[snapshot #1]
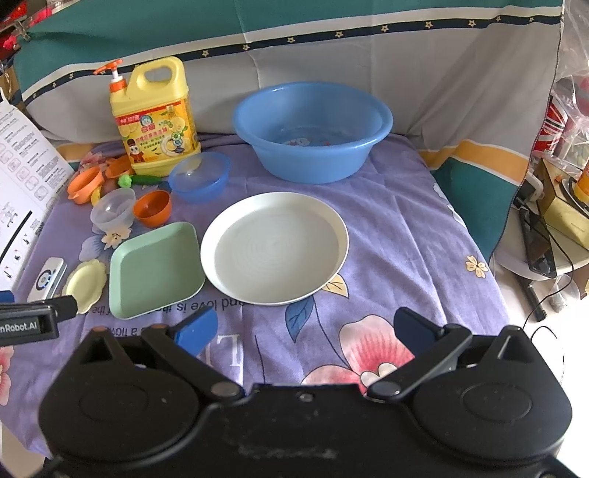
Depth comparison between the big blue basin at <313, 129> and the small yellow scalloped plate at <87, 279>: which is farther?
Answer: the big blue basin
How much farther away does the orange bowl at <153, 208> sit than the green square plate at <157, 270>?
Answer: 2.6 inches
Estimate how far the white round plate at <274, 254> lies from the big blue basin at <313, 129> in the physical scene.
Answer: 13.1 inches
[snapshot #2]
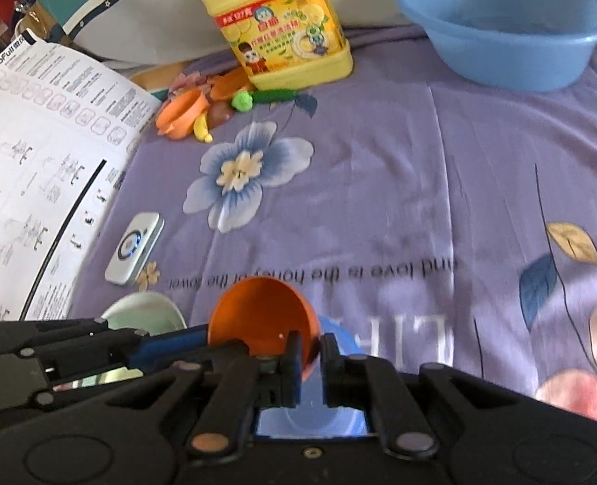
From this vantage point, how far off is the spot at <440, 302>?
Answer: 9.1 inches
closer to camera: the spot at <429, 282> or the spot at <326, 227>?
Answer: the spot at <429, 282>
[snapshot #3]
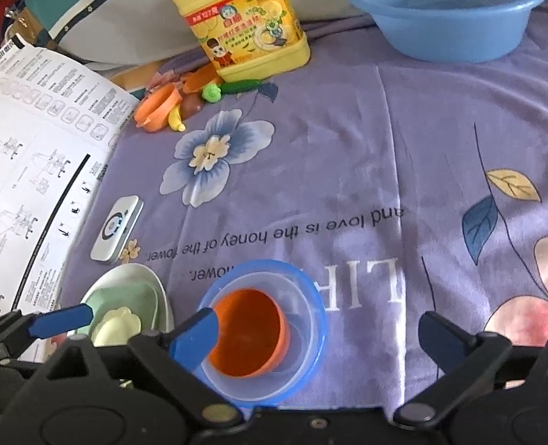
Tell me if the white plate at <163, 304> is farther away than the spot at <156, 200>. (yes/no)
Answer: no
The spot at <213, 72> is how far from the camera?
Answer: 21.7 inches
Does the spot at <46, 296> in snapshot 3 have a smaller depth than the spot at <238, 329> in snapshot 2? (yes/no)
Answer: no
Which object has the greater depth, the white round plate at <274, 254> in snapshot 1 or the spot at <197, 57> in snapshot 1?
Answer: the spot at <197, 57> in snapshot 1
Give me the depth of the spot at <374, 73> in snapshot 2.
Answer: 16.3 inches
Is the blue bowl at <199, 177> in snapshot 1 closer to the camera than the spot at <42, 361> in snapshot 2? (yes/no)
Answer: no
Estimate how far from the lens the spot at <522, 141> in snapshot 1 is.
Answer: 14.2 inches
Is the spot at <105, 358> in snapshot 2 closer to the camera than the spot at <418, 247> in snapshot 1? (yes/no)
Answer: yes
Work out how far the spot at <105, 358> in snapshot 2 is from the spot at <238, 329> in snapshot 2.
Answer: 2.9 inches
